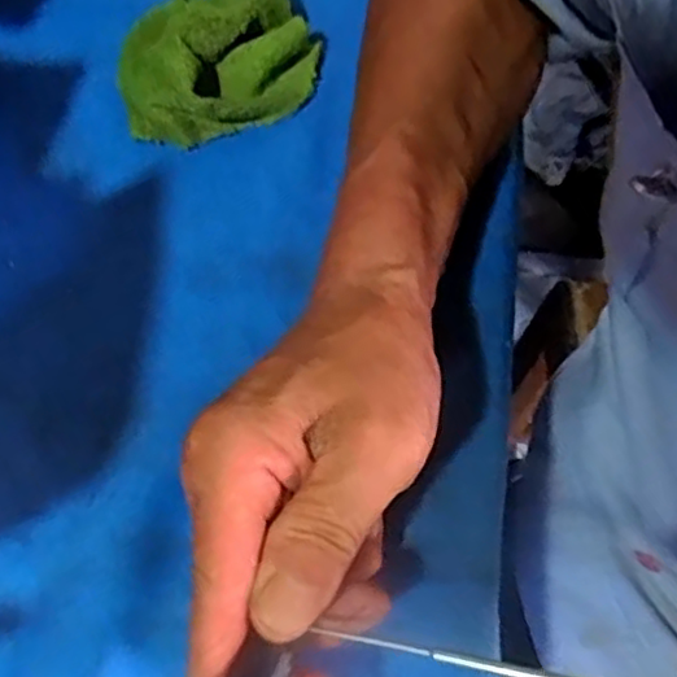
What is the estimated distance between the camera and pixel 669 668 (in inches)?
14.53

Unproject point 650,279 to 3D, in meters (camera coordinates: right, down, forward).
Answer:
(0.110, -0.019, 0.288)

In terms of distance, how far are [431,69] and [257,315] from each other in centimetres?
11.8

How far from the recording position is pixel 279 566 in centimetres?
22.1

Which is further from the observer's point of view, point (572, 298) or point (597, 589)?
point (572, 298)

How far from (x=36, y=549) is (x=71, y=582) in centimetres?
2.0

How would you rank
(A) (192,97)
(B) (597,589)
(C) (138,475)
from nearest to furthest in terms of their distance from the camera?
(C) (138,475) → (A) (192,97) → (B) (597,589)

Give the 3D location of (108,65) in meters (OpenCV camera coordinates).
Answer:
(-0.116, -0.134, 0.397)

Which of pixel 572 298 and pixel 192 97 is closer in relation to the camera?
pixel 192 97

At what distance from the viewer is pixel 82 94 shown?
38.8 centimetres

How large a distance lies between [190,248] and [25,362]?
0.287ft

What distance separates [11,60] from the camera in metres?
0.393

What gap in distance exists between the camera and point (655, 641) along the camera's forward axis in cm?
37.7

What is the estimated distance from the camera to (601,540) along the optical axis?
1.332 feet

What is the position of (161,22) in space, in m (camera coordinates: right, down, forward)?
(-0.086, -0.149, 0.385)

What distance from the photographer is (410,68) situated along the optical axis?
32.0 cm

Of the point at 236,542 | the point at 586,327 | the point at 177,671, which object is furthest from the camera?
the point at 586,327

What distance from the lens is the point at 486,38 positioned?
340 millimetres

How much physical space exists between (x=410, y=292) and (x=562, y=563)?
0.215 metres

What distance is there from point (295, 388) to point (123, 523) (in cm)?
9.4

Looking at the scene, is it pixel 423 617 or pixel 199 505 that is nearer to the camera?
pixel 199 505

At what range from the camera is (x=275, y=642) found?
0.215 meters
